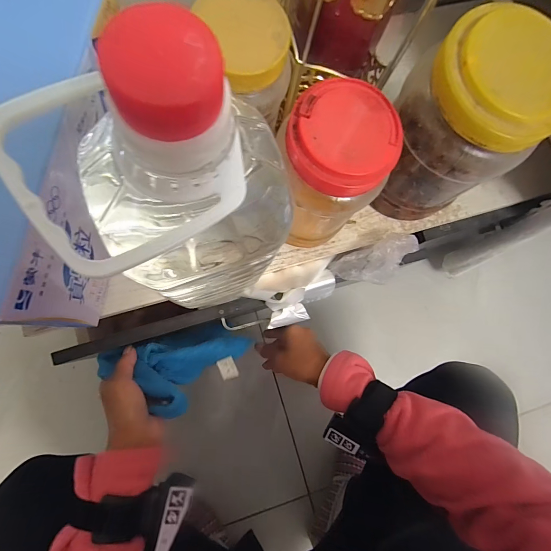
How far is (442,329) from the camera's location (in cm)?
67.1

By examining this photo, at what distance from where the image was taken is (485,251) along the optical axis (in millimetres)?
539

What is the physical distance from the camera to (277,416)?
592 mm

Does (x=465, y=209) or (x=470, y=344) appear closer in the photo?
(x=465, y=209)

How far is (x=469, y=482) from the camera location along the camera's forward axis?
0.797 ft

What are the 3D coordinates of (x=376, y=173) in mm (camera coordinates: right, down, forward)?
(76, -75, 239)

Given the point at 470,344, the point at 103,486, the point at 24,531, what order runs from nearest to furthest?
the point at 103,486 < the point at 24,531 < the point at 470,344

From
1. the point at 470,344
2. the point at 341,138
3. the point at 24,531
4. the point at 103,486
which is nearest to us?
the point at 341,138

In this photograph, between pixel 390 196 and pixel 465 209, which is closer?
pixel 390 196

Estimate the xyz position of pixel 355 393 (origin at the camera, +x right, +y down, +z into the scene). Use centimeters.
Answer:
(8.3, 12.5, 31.7)

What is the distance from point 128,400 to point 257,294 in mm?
180

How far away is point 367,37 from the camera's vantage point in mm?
282

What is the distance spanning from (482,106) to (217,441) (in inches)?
24.79

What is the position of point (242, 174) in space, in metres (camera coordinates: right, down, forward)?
(-0.016, -0.048, 0.151)

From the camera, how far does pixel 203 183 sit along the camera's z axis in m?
0.14

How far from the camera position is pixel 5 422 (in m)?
0.54

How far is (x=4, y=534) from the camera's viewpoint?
1.030 feet

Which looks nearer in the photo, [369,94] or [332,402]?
[369,94]

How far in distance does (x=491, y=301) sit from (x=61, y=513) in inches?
33.68

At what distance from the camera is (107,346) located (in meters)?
0.34

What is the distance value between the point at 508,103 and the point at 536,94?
0.076ft

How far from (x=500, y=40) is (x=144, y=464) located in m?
0.47

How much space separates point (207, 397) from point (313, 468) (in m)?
0.26
